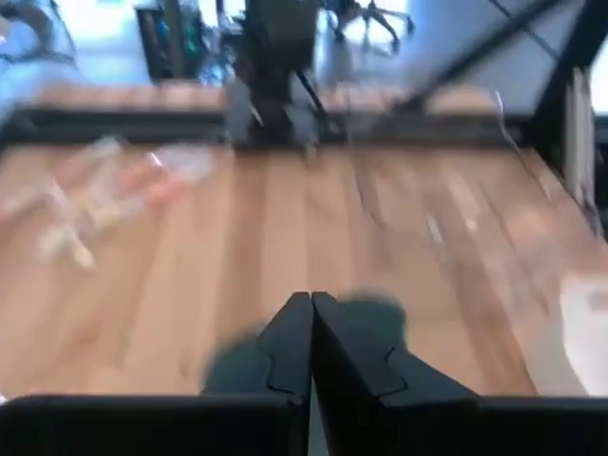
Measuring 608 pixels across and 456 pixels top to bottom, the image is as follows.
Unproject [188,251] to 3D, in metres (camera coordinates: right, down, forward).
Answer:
(-0.120, 0.024, 0.417)

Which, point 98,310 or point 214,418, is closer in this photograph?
point 214,418

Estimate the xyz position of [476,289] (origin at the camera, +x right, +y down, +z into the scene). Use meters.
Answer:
(0.164, 0.059, 0.399)

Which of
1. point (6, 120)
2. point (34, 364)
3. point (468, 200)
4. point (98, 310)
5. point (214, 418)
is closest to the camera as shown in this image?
point (214, 418)

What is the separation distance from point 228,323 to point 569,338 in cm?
25.8

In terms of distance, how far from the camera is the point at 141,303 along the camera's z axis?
36.9cm

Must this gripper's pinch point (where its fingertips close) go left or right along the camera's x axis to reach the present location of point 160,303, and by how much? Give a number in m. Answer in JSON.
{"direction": "left", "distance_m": 0.136}

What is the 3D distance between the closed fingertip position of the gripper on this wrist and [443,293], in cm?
31.5

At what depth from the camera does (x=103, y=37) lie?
3113 mm

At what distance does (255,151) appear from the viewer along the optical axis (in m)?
0.551

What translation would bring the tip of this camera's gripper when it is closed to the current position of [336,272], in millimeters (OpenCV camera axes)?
(28, 24, 297)

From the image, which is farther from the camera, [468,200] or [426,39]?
[426,39]

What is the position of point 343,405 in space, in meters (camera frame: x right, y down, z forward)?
(0.007, 0.032, 0.074)

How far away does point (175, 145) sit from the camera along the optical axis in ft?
1.794

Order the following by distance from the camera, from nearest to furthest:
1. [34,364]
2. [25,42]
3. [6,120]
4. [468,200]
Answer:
[34,364] < [468,200] < [6,120] < [25,42]

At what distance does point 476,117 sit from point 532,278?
0.889ft

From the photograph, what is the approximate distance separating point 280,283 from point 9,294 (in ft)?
0.845

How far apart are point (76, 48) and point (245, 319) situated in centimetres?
338.6

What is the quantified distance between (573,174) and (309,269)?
346 millimetres

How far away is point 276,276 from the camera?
39.9cm

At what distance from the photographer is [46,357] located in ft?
1.065

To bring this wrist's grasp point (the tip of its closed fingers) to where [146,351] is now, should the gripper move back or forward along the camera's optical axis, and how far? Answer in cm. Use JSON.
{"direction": "forward", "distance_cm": 22.5}

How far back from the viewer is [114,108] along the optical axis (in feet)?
2.001

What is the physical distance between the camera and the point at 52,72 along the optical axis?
8.743ft

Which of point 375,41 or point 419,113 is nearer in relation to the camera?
point 419,113

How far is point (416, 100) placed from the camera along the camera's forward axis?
0.522 metres

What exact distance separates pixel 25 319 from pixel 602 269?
554mm
